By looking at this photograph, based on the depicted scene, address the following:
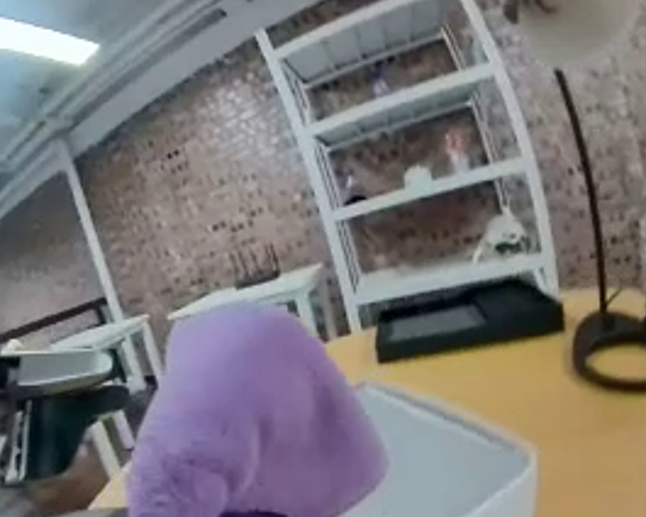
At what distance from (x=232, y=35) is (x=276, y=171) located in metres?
1.067

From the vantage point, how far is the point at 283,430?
101 millimetres

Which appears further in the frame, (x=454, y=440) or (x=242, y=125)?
(x=242, y=125)

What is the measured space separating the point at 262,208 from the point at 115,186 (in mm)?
1425

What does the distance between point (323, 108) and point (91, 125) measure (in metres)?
2.109

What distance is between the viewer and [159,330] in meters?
3.057

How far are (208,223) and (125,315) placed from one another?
130.8 centimetres

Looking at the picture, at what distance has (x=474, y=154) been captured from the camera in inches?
92.66

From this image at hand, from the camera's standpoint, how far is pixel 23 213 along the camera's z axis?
10.670ft

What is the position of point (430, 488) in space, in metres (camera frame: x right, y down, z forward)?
(0.079, 0.142, 0.221)

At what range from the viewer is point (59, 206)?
122.43 inches

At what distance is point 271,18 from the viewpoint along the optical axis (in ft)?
8.091

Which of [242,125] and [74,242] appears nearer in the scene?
[242,125]

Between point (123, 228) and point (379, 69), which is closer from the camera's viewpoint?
point (379, 69)

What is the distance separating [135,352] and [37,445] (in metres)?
3.232

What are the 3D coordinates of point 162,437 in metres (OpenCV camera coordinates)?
(-0.039, 0.047, 0.081)

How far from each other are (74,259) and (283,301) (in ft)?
8.630

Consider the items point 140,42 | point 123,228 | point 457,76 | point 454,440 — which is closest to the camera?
point 454,440

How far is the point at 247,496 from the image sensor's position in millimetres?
90

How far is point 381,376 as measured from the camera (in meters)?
0.589

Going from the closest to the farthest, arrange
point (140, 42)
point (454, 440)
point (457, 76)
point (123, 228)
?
point (454, 440) < point (457, 76) < point (140, 42) < point (123, 228)

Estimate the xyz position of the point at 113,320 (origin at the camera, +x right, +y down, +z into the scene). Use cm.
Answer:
(-196.0, 56.2, 307.6)

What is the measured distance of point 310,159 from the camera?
190.1cm
